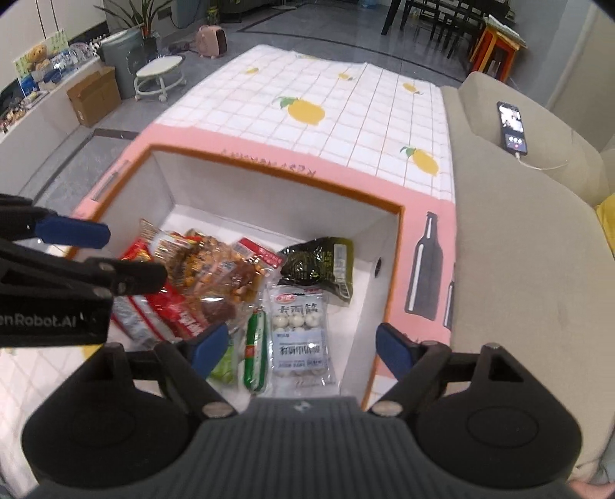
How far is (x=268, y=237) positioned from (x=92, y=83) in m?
1.509

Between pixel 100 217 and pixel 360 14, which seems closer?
pixel 100 217

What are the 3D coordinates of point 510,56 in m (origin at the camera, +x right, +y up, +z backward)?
(1.628, 1.598, -1.376)

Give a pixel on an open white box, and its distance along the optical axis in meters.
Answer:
(269, 192), 0.301 meters

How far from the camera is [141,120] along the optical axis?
113.1 cm

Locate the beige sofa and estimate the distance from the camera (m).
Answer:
(519,250), 0.392 m

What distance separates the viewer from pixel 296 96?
1.802 feet

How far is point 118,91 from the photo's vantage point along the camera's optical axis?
117.6 cm

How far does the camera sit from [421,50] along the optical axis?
2.055 meters

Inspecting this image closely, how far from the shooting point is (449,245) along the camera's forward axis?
380 millimetres

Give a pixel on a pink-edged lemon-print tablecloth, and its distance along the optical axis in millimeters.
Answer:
(346,100), 554 millimeters

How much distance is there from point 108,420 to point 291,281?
26.5cm

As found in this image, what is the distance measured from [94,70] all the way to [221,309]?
1.754m

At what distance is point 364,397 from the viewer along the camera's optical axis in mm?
179

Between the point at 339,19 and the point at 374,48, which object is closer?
the point at 374,48

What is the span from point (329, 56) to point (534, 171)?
1.717 m

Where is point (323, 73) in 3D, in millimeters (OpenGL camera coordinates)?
(50, 475, -623)

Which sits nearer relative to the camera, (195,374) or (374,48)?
(195,374)

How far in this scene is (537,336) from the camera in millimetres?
314

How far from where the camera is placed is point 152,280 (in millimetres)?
128
